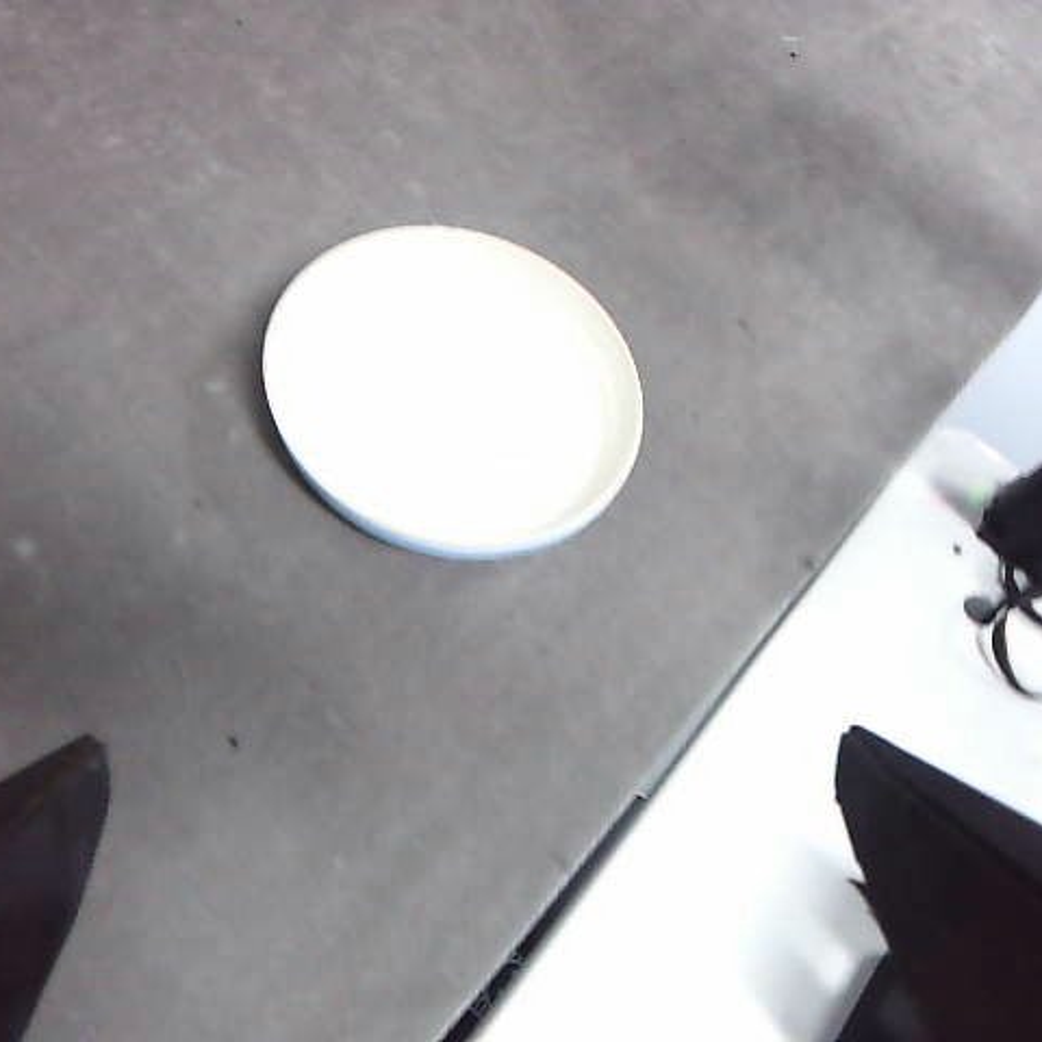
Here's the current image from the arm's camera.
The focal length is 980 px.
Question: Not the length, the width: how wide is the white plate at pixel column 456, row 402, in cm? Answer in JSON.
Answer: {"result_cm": 20.0}

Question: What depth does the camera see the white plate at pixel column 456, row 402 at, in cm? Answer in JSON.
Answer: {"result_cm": 53.9}

